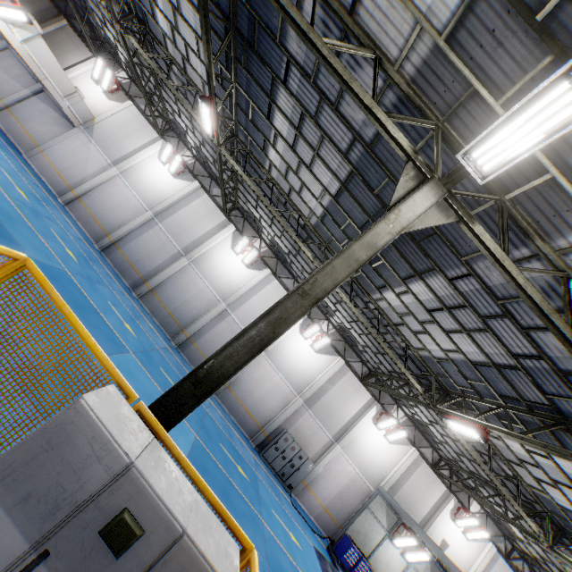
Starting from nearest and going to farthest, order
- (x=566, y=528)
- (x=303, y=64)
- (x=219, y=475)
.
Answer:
1. (x=303, y=64)
2. (x=219, y=475)
3. (x=566, y=528)

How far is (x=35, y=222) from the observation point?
38.8ft

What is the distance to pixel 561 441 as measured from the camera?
8977 millimetres

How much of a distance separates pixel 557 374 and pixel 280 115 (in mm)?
11132

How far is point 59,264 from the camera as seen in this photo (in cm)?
1088

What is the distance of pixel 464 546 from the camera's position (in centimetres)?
1906

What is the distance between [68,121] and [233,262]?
15.1 meters

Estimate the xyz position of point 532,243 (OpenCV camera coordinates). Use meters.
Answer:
(4.88, -0.84, 5.66)

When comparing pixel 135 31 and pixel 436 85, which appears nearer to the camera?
pixel 436 85

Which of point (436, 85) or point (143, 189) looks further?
point (143, 189)

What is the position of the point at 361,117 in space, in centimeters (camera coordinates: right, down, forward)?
(190, -424, 720)

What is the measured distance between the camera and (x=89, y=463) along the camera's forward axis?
227cm

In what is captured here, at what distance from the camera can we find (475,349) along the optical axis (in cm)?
945

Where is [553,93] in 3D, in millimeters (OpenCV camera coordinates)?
(2903, -2089, 3102)

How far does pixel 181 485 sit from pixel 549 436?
12.0 metres

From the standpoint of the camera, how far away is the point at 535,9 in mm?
3848

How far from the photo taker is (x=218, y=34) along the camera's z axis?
380 inches

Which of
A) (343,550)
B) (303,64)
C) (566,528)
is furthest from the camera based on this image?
(343,550)

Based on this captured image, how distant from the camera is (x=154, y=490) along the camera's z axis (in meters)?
2.33

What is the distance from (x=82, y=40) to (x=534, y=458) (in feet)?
118

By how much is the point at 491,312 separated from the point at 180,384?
8180 millimetres

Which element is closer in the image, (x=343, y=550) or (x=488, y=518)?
(x=343, y=550)

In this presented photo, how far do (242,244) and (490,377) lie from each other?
15.2 metres
